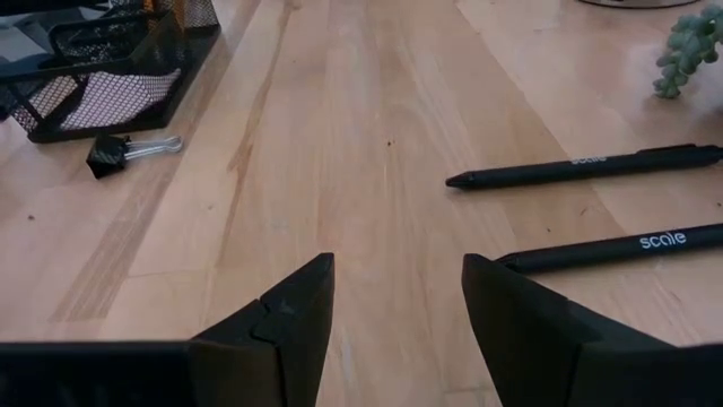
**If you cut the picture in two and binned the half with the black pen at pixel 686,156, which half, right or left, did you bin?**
Right

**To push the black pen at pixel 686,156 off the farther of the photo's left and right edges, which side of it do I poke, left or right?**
Right

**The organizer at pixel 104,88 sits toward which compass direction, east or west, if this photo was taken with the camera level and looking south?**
East

